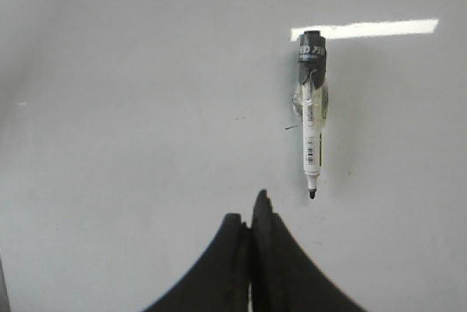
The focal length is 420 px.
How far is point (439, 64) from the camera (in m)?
0.347
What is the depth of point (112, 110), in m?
0.363
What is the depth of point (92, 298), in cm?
40.2
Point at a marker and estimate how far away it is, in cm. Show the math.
Location: (310, 100)
Opposite edges: (310, 30), (310, 198)
Size in the image = 198 − 30 = 168 px
Actual size ≈ 13.7 cm
Distance from the camera = focal length × actual size ÷ size in the image = 420 × 13.7 ÷ 168 = 34.2 cm
